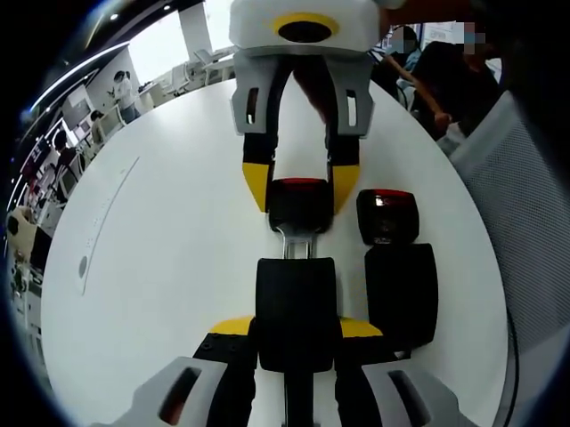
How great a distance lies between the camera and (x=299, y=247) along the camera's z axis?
157 mm

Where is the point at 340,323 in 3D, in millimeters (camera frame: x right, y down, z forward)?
(26, 53, 94)

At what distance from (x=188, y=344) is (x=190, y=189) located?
0.170m

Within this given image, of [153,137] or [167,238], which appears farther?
[153,137]

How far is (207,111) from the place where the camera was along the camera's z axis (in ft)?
1.079

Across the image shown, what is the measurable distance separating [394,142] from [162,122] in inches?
21.33

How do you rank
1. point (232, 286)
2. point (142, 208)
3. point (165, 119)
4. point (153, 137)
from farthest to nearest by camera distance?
point (165, 119)
point (153, 137)
point (142, 208)
point (232, 286)

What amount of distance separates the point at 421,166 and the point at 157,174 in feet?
1.251

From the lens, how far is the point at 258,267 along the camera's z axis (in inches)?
4.70

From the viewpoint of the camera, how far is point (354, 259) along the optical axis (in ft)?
0.487

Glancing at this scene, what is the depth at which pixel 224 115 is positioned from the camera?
0.989ft

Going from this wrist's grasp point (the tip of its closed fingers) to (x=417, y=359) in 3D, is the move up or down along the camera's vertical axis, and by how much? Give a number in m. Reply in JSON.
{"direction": "down", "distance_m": 0.047}

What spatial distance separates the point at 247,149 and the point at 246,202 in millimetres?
62

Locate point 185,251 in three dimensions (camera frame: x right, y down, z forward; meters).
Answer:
(-0.105, 0.022, 0.161)

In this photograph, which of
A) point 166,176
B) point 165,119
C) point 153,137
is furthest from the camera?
point 165,119

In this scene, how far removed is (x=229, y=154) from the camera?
228 millimetres

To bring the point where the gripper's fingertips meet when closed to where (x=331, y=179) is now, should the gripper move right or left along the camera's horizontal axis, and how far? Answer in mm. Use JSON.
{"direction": "right", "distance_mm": 26}

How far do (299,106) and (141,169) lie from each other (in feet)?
1.020

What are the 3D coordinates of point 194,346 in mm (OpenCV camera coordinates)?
(-82, 97, 117)

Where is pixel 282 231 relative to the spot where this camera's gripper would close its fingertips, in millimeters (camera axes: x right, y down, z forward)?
(-13, -56, 40)

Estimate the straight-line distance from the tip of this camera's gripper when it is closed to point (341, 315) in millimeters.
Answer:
34

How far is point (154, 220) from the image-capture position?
7.21 inches

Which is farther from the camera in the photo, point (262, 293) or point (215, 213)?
point (215, 213)

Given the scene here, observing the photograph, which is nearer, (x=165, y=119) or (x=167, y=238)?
(x=167, y=238)

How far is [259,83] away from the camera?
103mm

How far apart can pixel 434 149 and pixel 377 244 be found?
0.729 ft

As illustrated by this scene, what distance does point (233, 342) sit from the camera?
7.3cm
